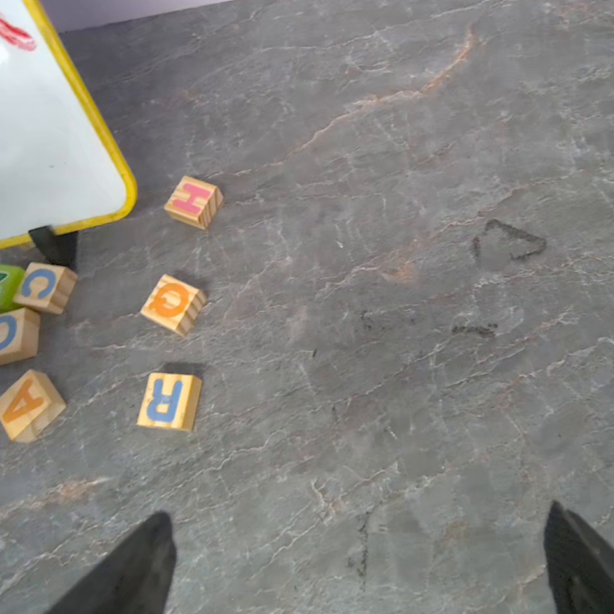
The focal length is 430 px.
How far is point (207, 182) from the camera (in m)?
0.34
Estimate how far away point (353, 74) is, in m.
0.37
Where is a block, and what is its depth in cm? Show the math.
Position in the image: (29, 404)
Edges: (9, 387), (46, 426)
Size in the image = √((46 − 9)² + (426 − 387)²) = 54 px
Physical size ≈ 3.4 cm
Distance = focal length × physical size ÷ size in the image = 430 × 3.4 ÷ 54 = 27.1 cm
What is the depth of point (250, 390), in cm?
27.4
